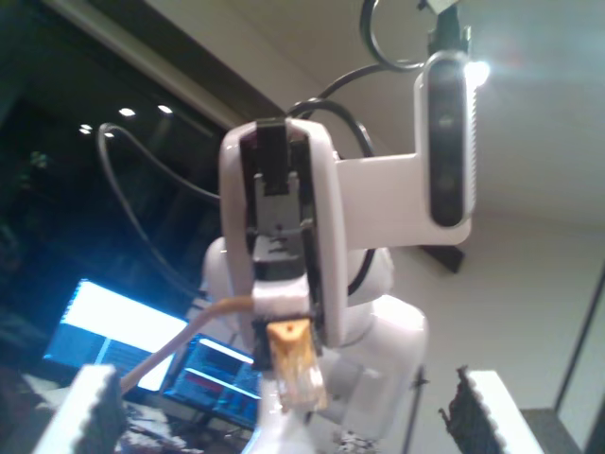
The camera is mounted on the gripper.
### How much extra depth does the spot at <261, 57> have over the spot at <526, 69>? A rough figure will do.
57 cm

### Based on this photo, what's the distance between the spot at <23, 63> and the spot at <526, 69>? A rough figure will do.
250 cm

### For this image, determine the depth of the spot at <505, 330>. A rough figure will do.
322 cm

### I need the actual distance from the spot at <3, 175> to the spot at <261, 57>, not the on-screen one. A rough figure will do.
150 cm

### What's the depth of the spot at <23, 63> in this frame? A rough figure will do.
308 cm

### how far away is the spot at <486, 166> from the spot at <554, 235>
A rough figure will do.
58 cm

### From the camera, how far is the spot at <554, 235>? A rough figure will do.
325 cm

